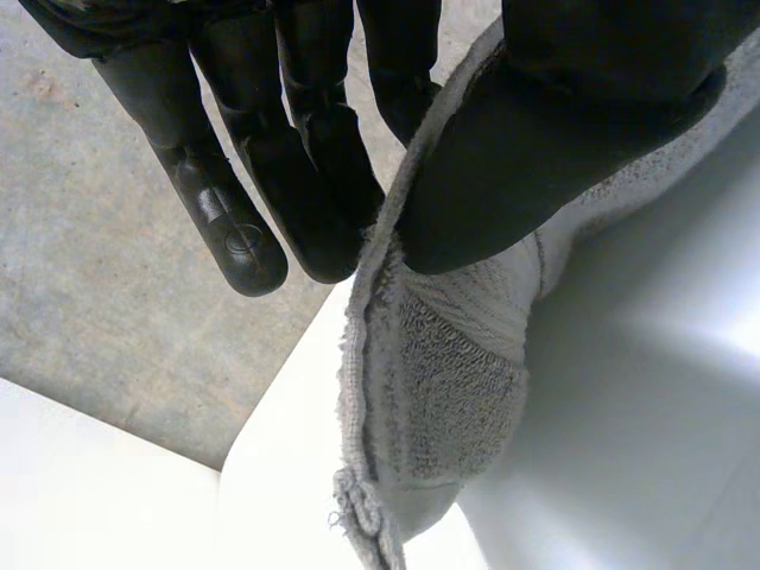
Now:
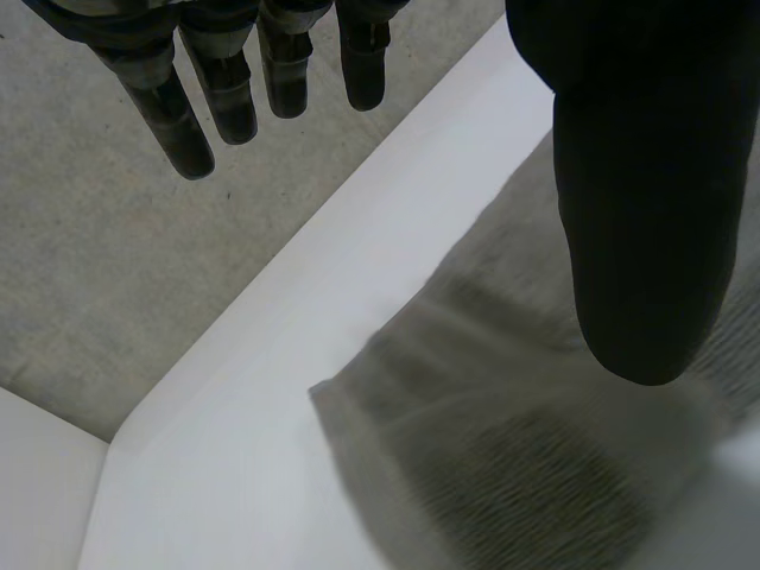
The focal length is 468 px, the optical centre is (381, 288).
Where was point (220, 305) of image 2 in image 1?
[303, 323]
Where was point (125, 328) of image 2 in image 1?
[218, 358]
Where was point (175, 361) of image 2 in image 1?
[268, 384]
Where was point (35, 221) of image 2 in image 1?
[125, 269]
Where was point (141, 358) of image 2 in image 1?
[237, 385]
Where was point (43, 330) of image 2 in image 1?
[147, 371]
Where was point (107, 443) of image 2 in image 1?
[218, 471]
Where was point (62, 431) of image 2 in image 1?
[177, 464]
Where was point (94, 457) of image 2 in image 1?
[210, 486]
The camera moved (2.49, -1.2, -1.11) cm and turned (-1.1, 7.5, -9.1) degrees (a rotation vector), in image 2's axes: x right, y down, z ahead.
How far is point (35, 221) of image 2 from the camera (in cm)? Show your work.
In image 1: (125, 269)
Lens distortion: small
Without the rotation = (125, 269) rotated by (1.1, -7.5, 9.1) degrees = (46, 209)
Disparity in y = 209 - 221 = -12 px
Pixels from centre = 209 - 288 = -79 px
Depth = (focal length · move down - pixels from centre · move ahead) / disparity = (468 · (-1.2) - (-79) · (-1.11)) / (-12) = (-561.6 - 87.69) / (-12) = -649.29 / (-12) = 54.1 cm
